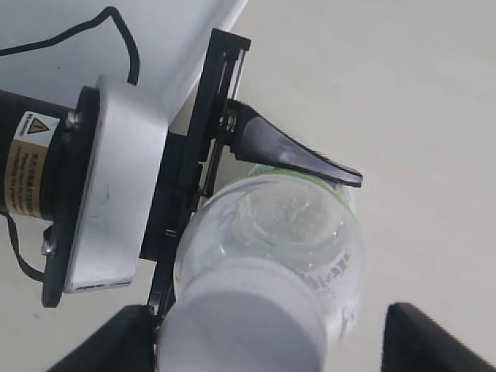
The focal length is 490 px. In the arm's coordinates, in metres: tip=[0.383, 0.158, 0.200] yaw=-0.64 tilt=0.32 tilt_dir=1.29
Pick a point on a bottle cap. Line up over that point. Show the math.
Bottle cap: at (242, 367)
Going straight down, the gripper lands at: (271, 341)
Error right in the image ≈ -0.005 m
Error up in the image ≈ -0.003 m
Image right, in the arm's axes = (cos(yaw), sin(yaw)) = (cos(-0.64), sin(-0.64)) = (0.802, -0.597)
Image up, in the arm's axes = (-sin(yaw), cos(yaw)) = (0.597, 0.802)
Move = error right × image right + error up × image up = -0.005 × (0.802, -0.597) + (-0.003) × (0.597, 0.802) = (-0.006, 0.001) m
Target = tip + move = (0.383, 0.158) + (-0.006, 0.001) = (0.377, 0.159) m
Distance to move = √((-0.006)² + 0.001²) = 0.006 m
Lined up to begin with (within 0.02 m)? 0.006 < 0.02, so yes
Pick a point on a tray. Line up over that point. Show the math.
Tray: at (146, 13)
Going straight down, the gripper lands at: (271, 341)
Error right in the image ≈ -0.110 m
Error up in the image ≈ 0.151 m
Image right, in the arm's axes = (cos(yaw), sin(yaw)) = (cos(-0.64), sin(-0.64)) = (0.802, -0.597)
Image up, in the arm's axes = (-sin(yaw), cos(yaw)) = (0.597, 0.802)
Move = error right × image right + error up × image up = -0.110 × (0.802, -0.597) + 0.151 × (0.597, 0.802) = (0.002, 0.187) m
Target = tip + move = (0.383, 0.158) + (0.002, 0.187) = (0.385, 0.345) m
Distance to move = √(0.002² + 0.187²) = 0.187 m
Lined up to begin with (within 0.02 m)? 0.187 ≥ 0.02, so no
